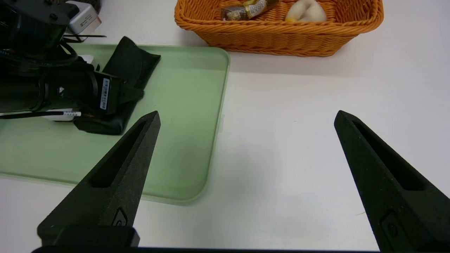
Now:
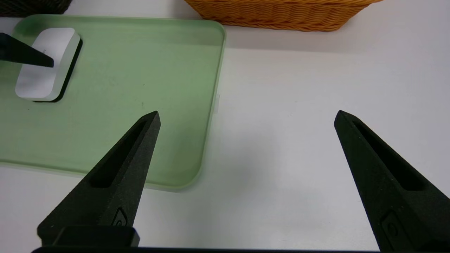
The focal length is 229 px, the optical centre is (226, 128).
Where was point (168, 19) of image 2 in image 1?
[177, 47]
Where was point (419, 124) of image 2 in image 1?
[411, 142]
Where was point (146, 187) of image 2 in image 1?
[154, 199]
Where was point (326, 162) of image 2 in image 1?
[324, 178]
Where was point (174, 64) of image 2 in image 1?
[183, 87]
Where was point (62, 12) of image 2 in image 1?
[81, 41]
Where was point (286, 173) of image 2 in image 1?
[287, 187]
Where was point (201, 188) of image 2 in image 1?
[206, 202]
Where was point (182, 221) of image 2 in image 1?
[189, 234]
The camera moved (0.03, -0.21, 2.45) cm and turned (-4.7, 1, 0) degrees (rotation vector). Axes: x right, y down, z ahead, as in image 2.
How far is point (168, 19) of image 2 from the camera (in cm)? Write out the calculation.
In image 1: (177, 47)
Lens distortion: small
With the camera's turn undone = (177, 47) rotated by (4.7, -1, 0) degrees = (171, 25)
Disparity in y = 25 − 19 = 6 px, too small to triangulate
Depth by eye ≈ 38.3 cm
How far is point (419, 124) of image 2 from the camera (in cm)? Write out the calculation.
In image 1: (411, 142)
Lens distortion: small
With the camera's turn undone = (411, 142) rotated by (4.7, -1, 0) degrees = (404, 123)
Disparity in x = 404 − 419 = -15 px
Pixels from centre = 404 − 226 = 178 px
Depth = (focal length × move right − pixels from centre × move ahead) ÷ disparity = (229 × 0.03 − 178 × 2.45) ÷ (-15) = (6.87 − 436.1) ÷ (-15) = -429.23 ÷ (-15) = 28.6 cm
